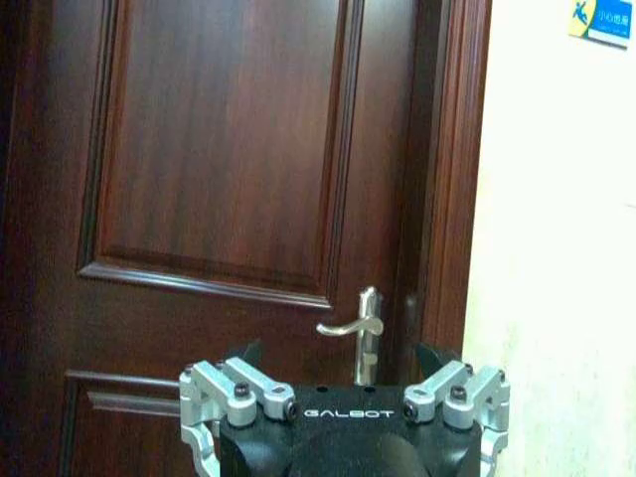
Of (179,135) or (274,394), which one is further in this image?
(179,135)

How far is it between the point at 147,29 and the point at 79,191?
24.5cm

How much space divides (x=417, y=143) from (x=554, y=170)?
239mm

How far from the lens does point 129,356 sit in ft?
1.832

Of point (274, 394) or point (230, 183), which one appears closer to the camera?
point (274, 394)

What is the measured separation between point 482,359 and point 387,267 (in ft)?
0.659

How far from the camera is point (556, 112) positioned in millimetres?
563

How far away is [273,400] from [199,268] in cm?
49.0

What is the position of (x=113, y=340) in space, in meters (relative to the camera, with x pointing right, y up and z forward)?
(-0.361, -0.128, 0.555)

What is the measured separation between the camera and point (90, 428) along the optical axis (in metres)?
0.550

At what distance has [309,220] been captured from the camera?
0.603m

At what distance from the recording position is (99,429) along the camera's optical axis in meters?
0.552

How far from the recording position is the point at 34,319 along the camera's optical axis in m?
0.538

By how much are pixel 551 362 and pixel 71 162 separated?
87.4 cm

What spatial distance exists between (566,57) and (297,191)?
0.515 metres

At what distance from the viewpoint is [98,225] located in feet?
1.820

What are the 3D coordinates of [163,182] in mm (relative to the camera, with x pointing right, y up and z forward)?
(-281, 80, 569)

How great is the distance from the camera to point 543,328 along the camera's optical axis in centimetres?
55.7

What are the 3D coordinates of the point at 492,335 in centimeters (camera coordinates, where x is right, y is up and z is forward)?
(29.2, -11.9, 54.4)

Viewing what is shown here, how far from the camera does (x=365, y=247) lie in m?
0.616

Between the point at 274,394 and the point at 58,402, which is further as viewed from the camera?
the point at 58,402
